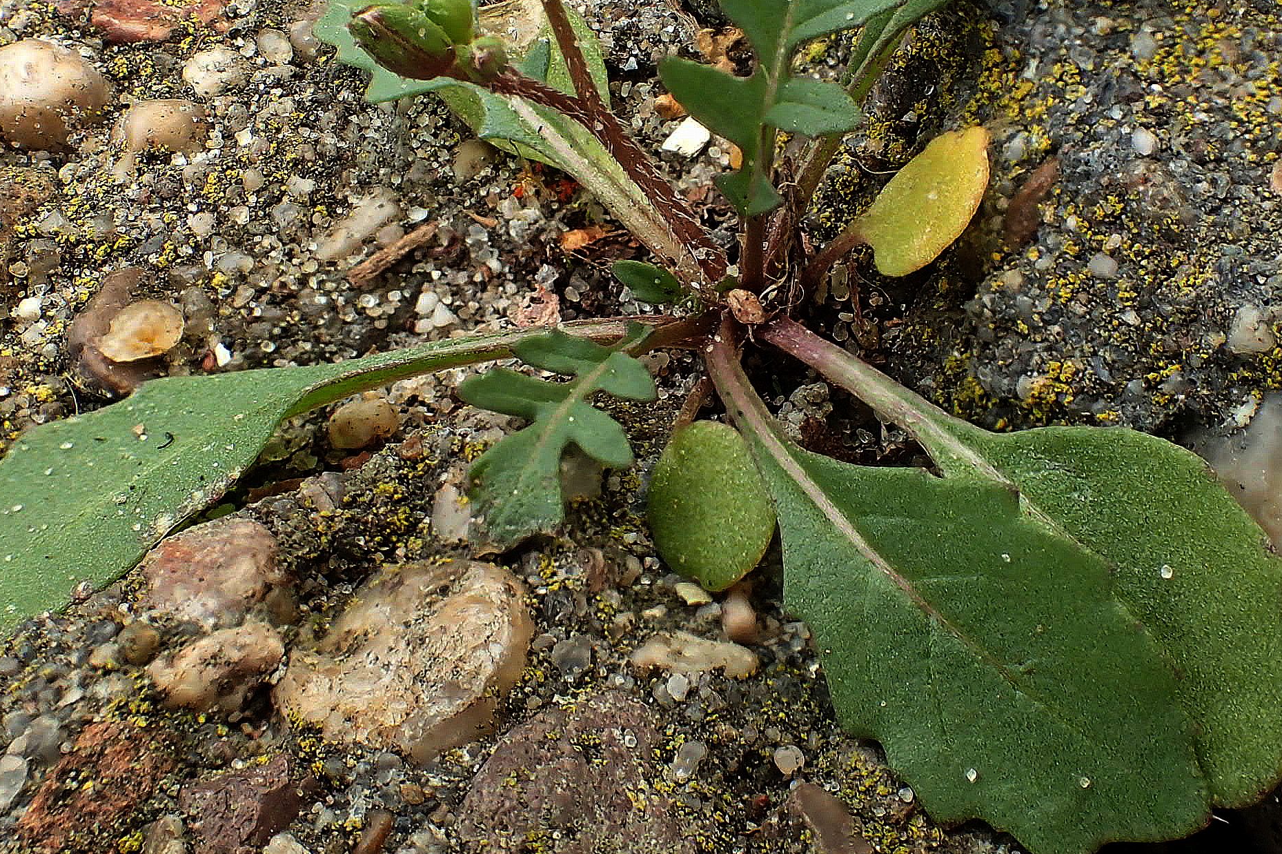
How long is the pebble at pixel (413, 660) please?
1.2 cm.

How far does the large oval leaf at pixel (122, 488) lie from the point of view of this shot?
8.0 cm.

